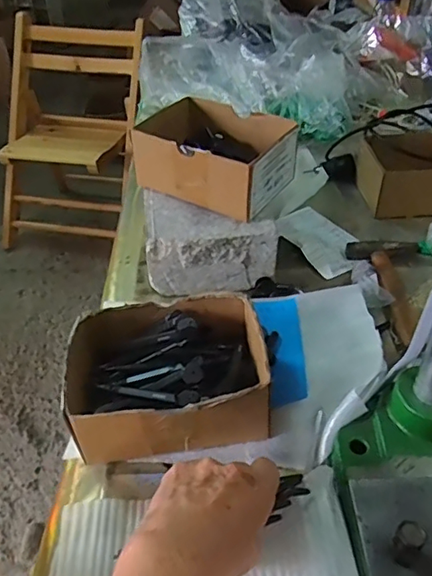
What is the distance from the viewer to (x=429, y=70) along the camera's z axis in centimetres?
103.7

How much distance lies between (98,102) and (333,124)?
151.0 centimetres

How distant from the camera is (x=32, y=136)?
4.963 feet

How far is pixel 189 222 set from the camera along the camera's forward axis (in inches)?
22.76

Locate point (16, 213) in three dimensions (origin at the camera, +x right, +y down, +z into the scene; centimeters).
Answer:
(-58.6, -21.7, 156.9)

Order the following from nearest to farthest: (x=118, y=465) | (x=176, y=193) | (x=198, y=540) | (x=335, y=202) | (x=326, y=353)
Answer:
(x=198, y=540) < (x=118, y=465) < (x=326, y=353) < (x=176, y=193) < (x=335, y=202)

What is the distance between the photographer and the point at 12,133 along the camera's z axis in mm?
1527

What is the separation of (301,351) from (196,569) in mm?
272

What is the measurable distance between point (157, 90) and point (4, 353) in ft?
2.276

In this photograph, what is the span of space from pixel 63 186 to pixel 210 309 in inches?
56.76

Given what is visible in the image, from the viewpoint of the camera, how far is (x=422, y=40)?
102.4 centimetres

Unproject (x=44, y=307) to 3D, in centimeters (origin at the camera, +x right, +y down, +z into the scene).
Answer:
(-43.8, 4.9, 136.8)

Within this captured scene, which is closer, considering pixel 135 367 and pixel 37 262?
pixel 135 367

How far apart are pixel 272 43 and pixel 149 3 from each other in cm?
168.9

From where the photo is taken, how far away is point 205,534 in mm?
301

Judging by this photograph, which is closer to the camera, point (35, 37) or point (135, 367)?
point (135, 367)

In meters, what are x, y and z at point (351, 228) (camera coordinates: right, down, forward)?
(0.186, -0.082, 0.729)

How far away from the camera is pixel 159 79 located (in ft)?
3.308

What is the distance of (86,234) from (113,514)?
1.281 meters

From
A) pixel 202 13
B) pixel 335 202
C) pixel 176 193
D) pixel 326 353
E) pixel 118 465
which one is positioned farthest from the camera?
pixel 202 13

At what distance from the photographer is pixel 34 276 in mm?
1460

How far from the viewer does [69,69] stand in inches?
59.14

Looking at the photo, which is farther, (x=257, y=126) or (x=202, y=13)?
(x=202, y=13)
